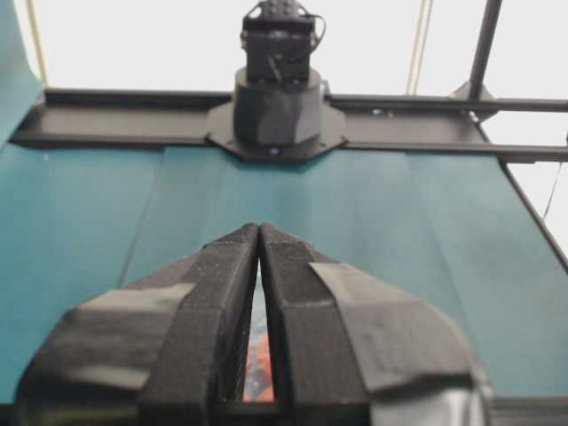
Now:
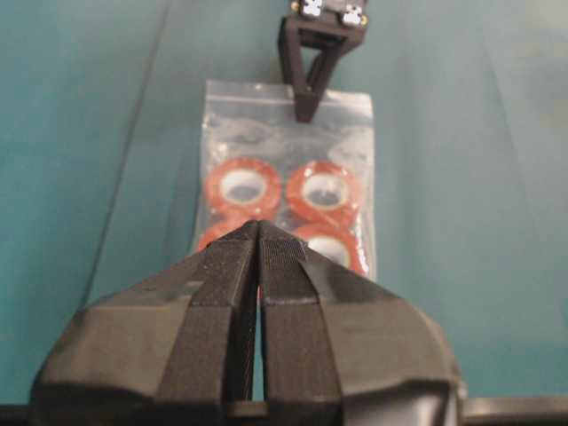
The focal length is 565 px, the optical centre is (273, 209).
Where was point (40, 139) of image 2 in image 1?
[27, 314]
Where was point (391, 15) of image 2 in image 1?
[346, 200]
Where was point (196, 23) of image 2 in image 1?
[175, 211]
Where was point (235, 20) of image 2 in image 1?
[209, 208]
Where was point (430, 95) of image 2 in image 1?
[384, 264]
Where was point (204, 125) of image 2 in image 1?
hidden
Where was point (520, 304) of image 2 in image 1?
out of view
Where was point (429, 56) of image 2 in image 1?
[380, 232]
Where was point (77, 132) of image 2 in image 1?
[63, 307]
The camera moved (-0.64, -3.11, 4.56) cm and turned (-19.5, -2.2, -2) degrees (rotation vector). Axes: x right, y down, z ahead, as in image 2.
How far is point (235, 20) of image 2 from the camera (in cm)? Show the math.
Same point in image 1: (209, 208)
Lens distortion: small
With the camera's turn undone = (209, 208) rotated by (19.5, 2.2, 2) degrees = (231, 6)
Disparity in y = 6 − 20 = -14 px
Pixels from centre = 6 − 209 = -203 px
Depth = (focal length × move down − pixels from centre × move ahead) / disparity = (565 × (-3.11) − (-203) × 4.56) / (-14) = (-1757.15 − (-925.68)) / (-14) = -831.47 / (-14) = 59.4 cm
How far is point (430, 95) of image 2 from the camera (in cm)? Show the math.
Same point in image 1: (384, 264)
Lens distortion: small
With the camera's turn undone = (384, 264) rotated by (19.5, 2.2, 2) degrees = (411, 73)
Disparity in y = 73 − 95 = -22 px
Pixels from centre = 73 − 209 = -136 px
Depth = (focal length × move down − pixels from centre × move ahead) / disparity = (565 × (-3.11) − (-136) × 4.56) / (-22) = (-1757.15 − (-620.16)) / (-22) = -1136.99 / (-22) = 51.7 cm
